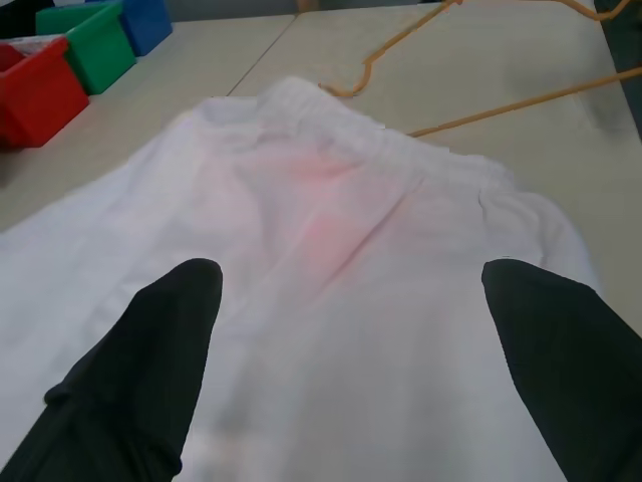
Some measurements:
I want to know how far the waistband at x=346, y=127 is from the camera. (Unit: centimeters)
Around 30 cm
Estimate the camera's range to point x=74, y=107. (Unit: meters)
Around 0.46 m
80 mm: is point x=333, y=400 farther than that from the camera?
Yes
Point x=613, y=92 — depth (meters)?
Around 0.33 m
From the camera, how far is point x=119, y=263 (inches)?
Around 10 in
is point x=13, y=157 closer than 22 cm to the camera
No
